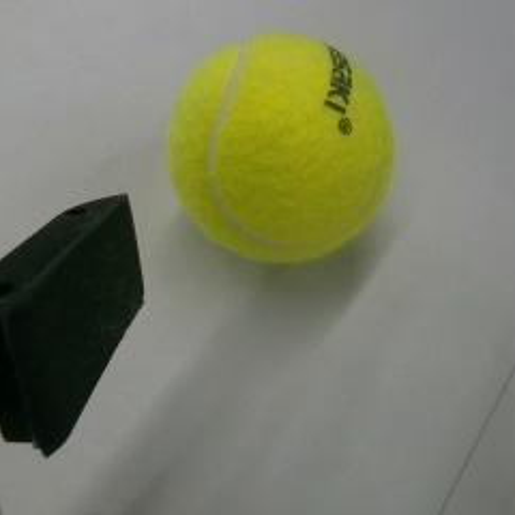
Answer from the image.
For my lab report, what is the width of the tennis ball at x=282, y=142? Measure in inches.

2.3 inches

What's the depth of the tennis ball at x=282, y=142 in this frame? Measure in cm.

10.8 centimetres

